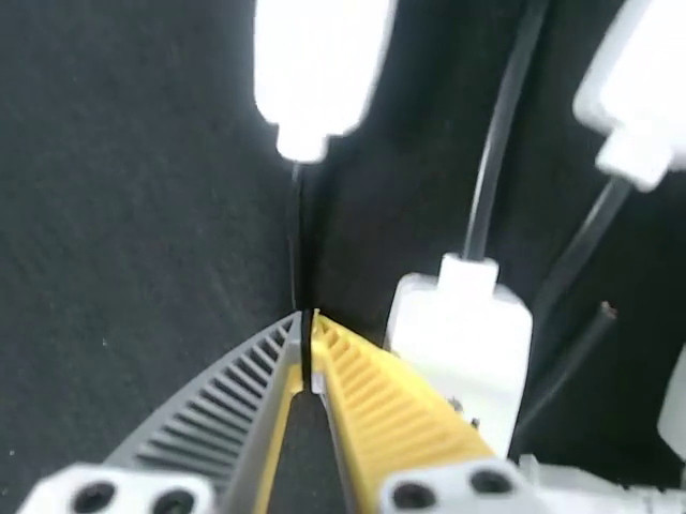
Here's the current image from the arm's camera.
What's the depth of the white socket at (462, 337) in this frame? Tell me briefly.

0.10 m or so.

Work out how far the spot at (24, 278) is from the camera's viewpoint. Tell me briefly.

0.11 m or so.

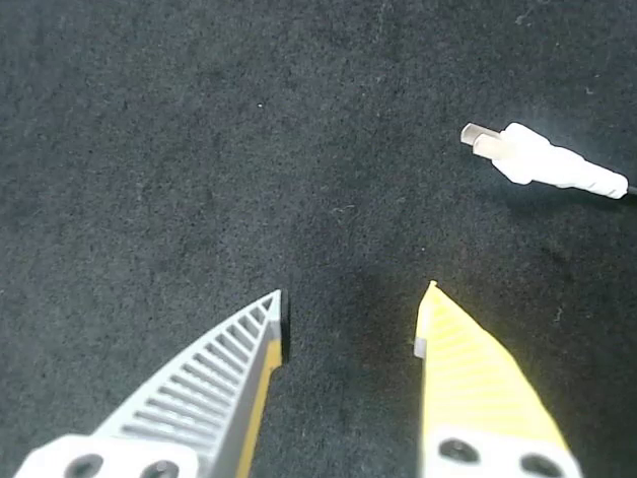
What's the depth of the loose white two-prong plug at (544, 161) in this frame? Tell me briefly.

0.14 m or so.

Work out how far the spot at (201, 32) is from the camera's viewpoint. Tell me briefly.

0.16 m or so.

